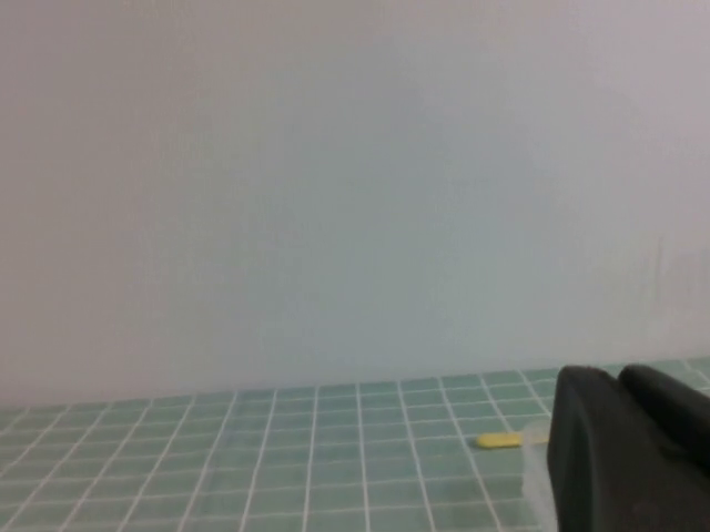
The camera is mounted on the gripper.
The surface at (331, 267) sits 68 centimeters from the camera.
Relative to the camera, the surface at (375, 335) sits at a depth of 70 centimeters.
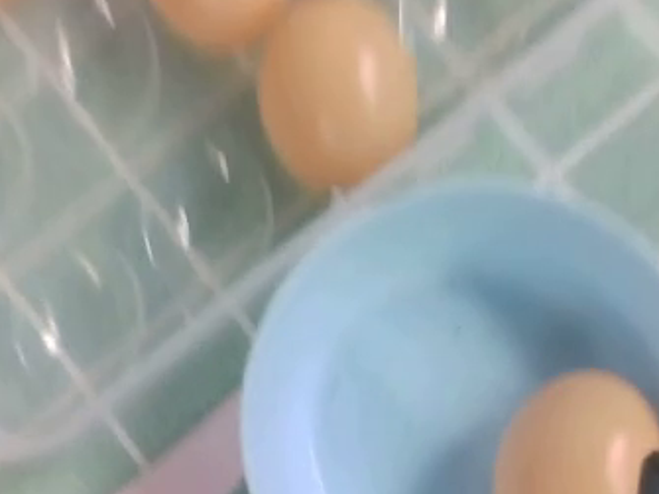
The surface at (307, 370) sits 33 centimeters from the camera.
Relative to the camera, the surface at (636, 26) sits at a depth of 36 centimeters.
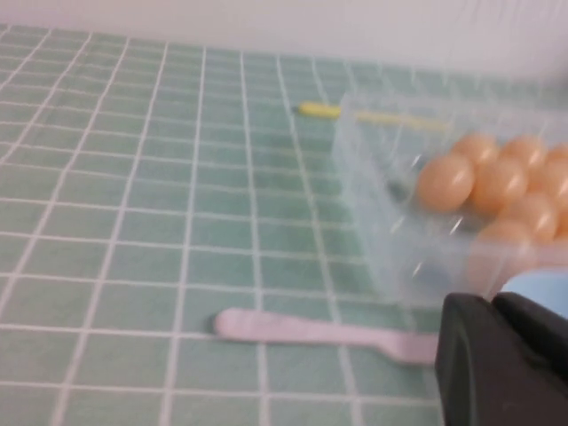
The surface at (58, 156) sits 40 centimeters from the camera.
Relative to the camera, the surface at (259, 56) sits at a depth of 66 centimeters.
